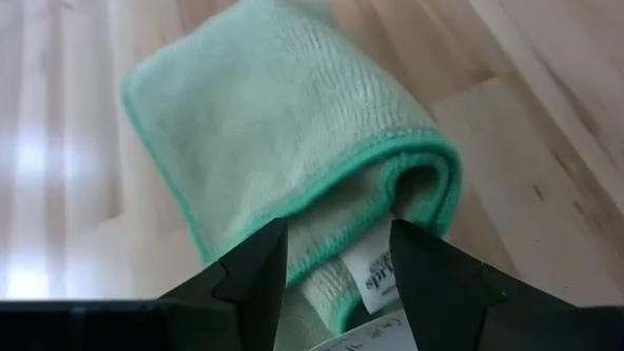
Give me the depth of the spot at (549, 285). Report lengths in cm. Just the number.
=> 12.5
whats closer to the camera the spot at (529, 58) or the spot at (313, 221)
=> spot at (313, 221)
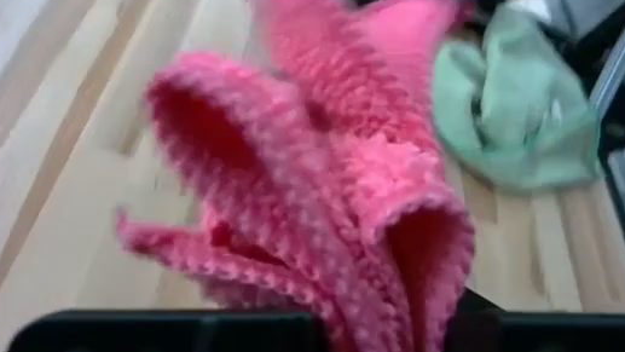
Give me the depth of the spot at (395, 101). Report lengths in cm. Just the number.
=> 9.2
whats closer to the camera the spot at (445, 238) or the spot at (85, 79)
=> spot at (445, 238)
